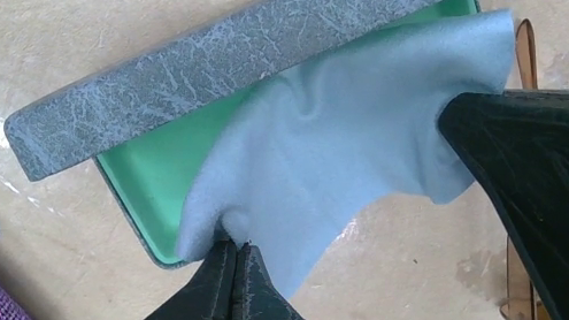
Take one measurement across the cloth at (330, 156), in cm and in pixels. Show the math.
Physical span ≈ 10.5 cm
Edge pixels: (176, 248), (514, 47)
Span in pixels = √((514 − 176)² + (248 − 47)²) = 393 px
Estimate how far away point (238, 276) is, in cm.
11.4
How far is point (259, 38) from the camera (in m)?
0.118
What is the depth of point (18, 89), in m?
0.190
